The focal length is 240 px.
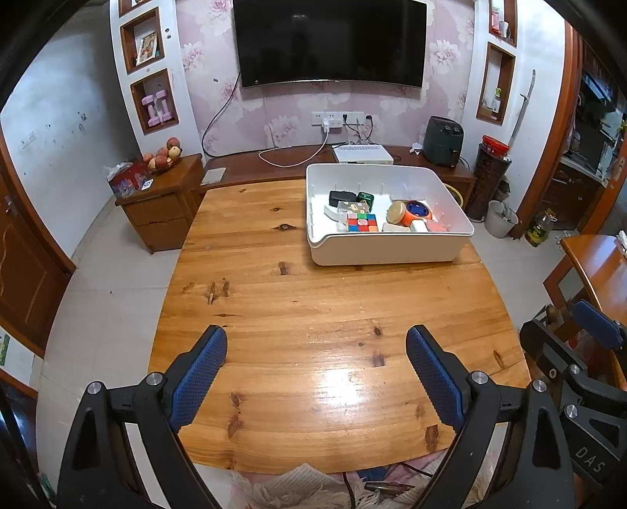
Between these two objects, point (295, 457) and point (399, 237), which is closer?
point (295, 457)

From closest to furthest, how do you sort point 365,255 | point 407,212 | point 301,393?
point 301,393 < point 365,255 < point 407,212

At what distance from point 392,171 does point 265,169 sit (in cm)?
90.6

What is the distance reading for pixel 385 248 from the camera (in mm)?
390

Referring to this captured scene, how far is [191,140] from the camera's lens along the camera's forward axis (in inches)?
47.70

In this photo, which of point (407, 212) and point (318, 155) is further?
point (318, 155)

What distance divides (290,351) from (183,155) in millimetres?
1476

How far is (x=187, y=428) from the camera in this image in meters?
0.245

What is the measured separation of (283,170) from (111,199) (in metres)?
2.122

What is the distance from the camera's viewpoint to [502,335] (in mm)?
319

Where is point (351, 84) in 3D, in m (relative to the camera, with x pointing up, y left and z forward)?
(1.044, -0.217, 1.122)

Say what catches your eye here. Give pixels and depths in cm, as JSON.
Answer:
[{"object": "orange round toy", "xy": [417, 211], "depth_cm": 47.8}, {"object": "wooden side cabinet", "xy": [161, 200], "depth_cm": 106.4}, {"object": "white plastic bin", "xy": [386, 250], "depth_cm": 39.4}, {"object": "wooden table", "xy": [314, 306], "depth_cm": 38.0}, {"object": "colour cube", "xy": [361, 223], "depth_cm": 42.3}, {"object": "black box", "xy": [341, 196], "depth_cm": 49.1}]

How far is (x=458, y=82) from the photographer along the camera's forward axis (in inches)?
40.83

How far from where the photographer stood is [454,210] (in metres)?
0.430

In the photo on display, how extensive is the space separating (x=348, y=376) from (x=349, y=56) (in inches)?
56.45

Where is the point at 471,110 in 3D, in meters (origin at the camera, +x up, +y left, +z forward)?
(1.011, -1.042, 1.108)

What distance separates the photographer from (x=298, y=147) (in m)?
1.420

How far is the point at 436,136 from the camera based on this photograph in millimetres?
1161
